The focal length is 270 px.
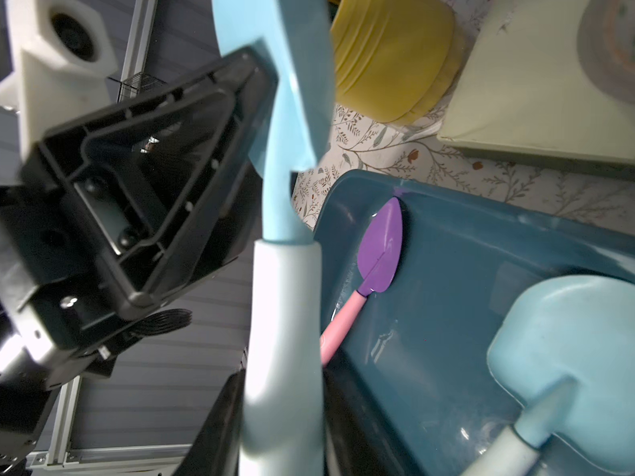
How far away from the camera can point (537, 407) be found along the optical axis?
182mm

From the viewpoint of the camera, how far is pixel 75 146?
83mm

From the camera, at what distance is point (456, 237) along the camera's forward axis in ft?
0.848

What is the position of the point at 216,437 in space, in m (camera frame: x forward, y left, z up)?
(0.063, 0.025, -0.045)

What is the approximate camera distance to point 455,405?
23.1 cm

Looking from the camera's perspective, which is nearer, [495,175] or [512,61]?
[512,61]

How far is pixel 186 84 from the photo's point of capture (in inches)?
3.31

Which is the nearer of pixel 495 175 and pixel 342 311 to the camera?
pixel 495 175

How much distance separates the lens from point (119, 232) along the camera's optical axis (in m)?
0.082

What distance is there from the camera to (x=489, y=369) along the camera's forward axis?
0.204 meters

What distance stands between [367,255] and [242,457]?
0.284m

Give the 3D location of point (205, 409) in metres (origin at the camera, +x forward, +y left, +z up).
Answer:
(0.669, 0.293, -0.414)

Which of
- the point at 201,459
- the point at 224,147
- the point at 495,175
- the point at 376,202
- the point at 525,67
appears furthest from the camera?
the point at 376,202

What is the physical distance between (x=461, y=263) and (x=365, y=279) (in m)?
0.109

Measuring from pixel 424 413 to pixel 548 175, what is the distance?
0.202 metres

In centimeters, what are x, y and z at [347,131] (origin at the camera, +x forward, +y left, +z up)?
(46.8, -4.8, 17.1)

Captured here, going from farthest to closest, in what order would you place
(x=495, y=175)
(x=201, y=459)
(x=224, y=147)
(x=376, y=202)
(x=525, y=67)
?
(x=376, y=202)
(x=495, y=175)
(x=525, y=67)
(x=224, y=147)
(x=201, y=459)

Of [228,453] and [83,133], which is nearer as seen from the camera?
[228,453]

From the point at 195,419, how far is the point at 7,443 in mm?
652

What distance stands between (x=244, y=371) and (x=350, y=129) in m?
0.434

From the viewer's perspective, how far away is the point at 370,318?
0.329m

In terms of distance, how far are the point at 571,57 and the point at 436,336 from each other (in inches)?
7.93

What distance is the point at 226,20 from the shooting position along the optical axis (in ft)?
0.242
